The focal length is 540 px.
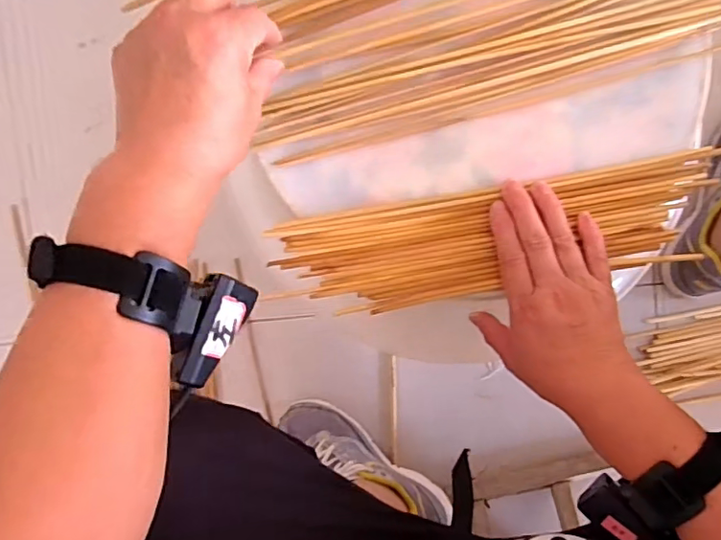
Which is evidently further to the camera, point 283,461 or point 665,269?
point 665,269

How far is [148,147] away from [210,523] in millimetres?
237

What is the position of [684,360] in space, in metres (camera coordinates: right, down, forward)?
(0.423, 0.117, 0.650)

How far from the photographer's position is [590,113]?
1.292 ft

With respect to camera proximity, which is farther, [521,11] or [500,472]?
[500,472]

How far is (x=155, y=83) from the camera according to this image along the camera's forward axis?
31.6 centimetres

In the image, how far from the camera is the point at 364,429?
712 millimetres

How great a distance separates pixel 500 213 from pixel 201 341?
0.215m

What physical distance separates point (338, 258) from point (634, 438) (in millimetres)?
237

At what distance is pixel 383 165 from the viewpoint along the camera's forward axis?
1.340 feet

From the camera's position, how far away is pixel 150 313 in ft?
0.973

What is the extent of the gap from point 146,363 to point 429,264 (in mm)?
196

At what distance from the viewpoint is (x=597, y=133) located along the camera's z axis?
396 mm

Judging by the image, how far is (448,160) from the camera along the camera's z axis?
1.323 feet

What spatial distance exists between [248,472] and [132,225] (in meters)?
0.194

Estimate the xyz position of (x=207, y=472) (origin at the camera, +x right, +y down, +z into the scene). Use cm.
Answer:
(-10.3, 14.0, 37.5)

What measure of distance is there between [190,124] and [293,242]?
4.46 inches

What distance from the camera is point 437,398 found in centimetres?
70.9

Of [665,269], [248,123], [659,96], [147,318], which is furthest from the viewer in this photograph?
[665,269]

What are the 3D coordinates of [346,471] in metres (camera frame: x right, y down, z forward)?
(-0.014, 0.233, 0.608)

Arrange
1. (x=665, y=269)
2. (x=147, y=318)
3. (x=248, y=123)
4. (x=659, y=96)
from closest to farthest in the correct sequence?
(x=147, y=318) → (x=248, y=123) → (x=659, y=96) → (x=665, y=269)

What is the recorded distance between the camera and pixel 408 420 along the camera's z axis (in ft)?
2.311

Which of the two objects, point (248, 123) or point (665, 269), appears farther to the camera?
point (665, 269)
